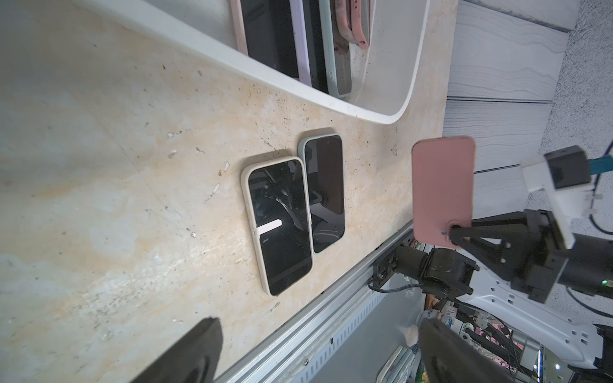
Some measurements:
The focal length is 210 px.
Operator: Gripper needs to go left or right to reach the pink-cased phone @ (343, 21)?
Robot: right
Operator: Which is nearer the gripper: the white-edged phone @ (273, 181), or the pink phone @ (441, 157)?
Robot: white-edged phone
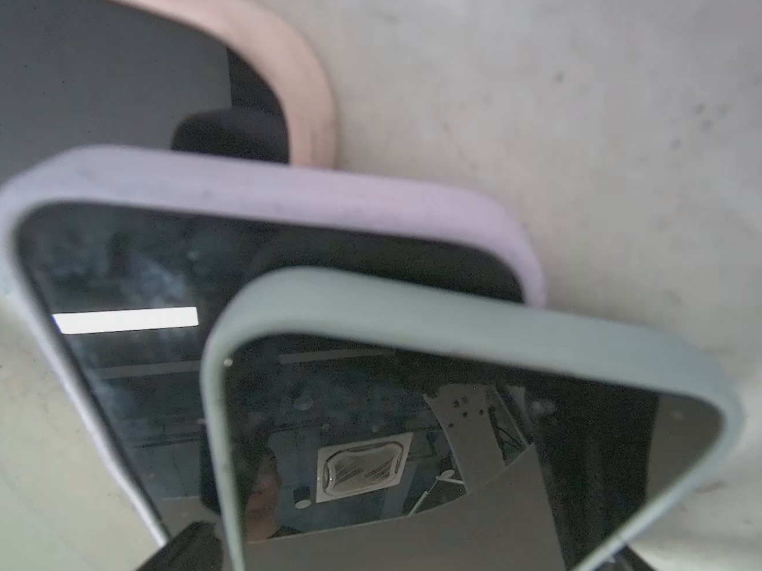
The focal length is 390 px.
Operator: Gripper needs to go left or right to reach the top phone @ (133, 235)?
Robot: left
